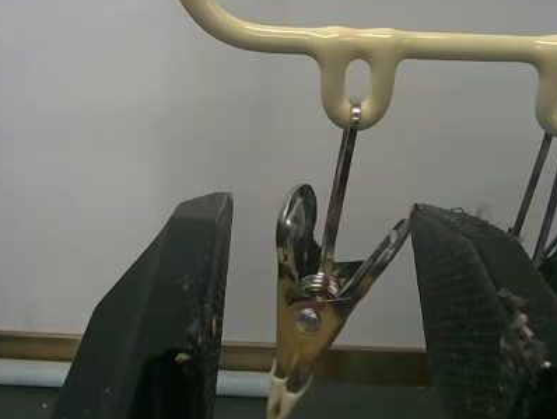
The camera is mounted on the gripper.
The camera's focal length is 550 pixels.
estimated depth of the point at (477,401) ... 7.4 cm
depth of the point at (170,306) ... 6.8 cm
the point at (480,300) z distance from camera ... 7.3 cm
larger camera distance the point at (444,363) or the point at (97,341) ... the point at (444,363)
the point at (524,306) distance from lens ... 6.8 cm
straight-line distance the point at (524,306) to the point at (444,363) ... 2.3 cm
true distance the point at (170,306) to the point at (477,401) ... 4.3 cm
